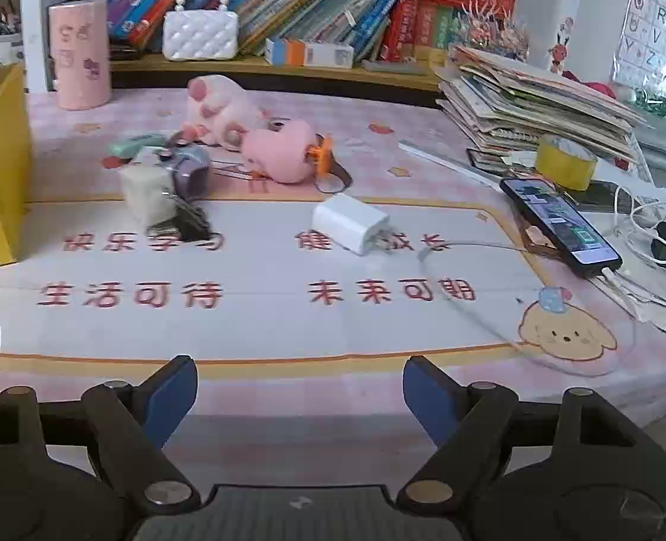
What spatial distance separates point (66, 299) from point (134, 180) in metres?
0.114

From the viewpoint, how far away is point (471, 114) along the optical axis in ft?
2.036

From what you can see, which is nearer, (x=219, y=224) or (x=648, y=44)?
(x=219, y=224)

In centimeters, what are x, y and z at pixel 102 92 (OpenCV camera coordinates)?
(-34.6, -27.0, 56.9)

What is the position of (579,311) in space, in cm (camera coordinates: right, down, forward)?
(22.7, 3.8, 36.2)

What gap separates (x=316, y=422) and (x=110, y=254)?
21.2 cm

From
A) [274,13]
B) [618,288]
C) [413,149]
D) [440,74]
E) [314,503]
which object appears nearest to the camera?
[314,503]

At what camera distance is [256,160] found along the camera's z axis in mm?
434

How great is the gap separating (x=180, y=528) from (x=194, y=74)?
77.0 centimetres

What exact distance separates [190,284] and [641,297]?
43.2cm

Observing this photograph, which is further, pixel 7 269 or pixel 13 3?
pixel 13 3

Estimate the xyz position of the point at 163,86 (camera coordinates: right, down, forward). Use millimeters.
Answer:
(-291, -322, 687)

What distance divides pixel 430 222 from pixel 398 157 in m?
0.152

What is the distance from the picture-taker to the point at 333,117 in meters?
0.636

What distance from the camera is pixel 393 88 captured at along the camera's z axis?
75.5cm

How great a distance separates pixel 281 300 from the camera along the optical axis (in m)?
0.319

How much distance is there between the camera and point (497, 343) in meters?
0.317

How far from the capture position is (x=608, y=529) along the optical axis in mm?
44

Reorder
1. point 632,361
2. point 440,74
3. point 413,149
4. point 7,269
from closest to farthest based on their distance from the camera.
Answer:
point 7,269 < point 632,361 < point 413,149 < point 440,74

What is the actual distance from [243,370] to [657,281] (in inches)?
17.75

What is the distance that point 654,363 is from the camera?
0.319 m

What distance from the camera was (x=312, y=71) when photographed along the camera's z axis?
0.710 meters

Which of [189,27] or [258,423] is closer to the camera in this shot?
[258,423]
